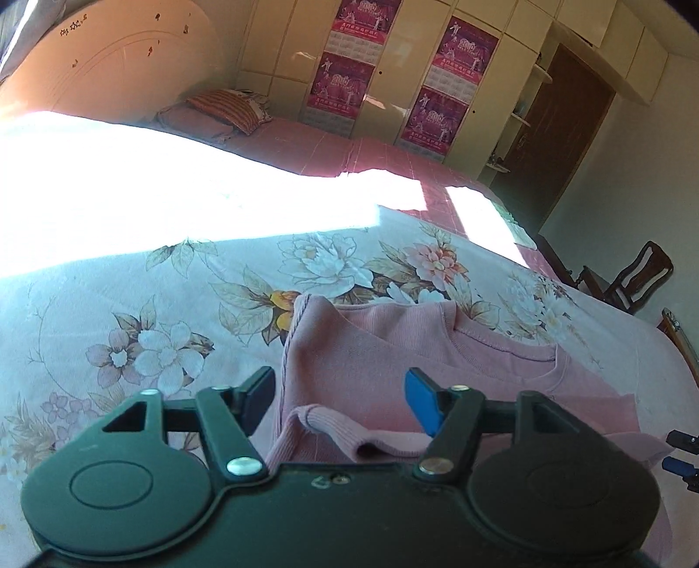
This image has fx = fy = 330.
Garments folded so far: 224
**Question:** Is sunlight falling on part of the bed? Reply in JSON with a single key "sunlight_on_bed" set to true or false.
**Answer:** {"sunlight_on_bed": true}

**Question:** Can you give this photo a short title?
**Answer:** Pink shirt on a sunlit bed

**Question:** how far apart pixel (x=468, y=71) and the floral bedspread at (x=175, y=297)
Give it in centimeters. Number only.
**Answer:** 250

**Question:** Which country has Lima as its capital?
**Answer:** Peru

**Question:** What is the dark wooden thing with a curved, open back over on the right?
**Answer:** It's a wooden chair.

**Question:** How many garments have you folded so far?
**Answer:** I've folded 224 garments so far.

